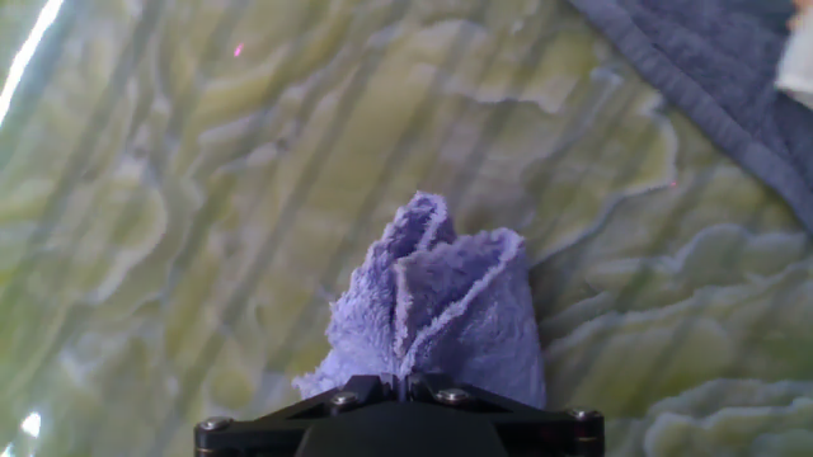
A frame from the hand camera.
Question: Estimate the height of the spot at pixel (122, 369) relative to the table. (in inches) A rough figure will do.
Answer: 0 inches

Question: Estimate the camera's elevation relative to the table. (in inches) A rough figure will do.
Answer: 13 inches

